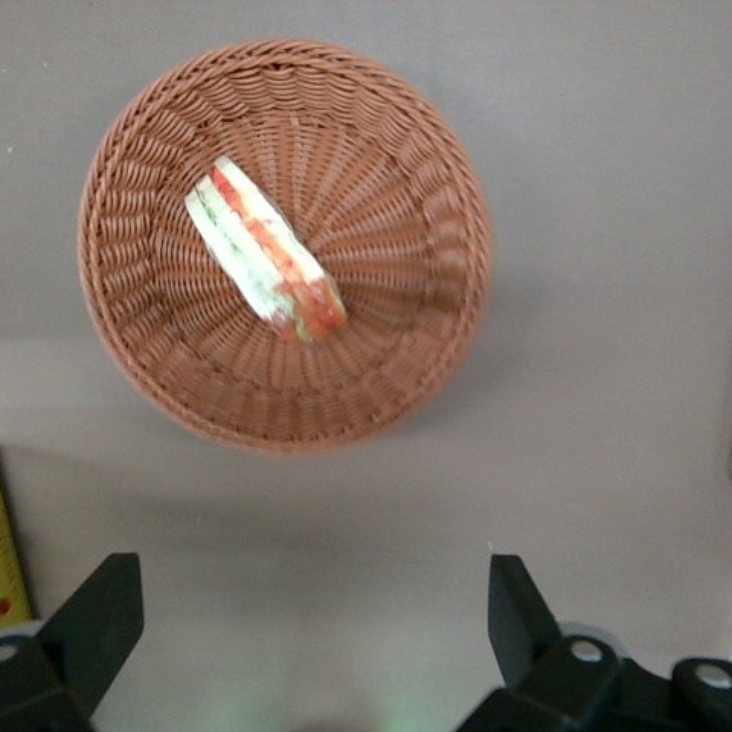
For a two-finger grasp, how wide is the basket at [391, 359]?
Approx. 28.9 cm.
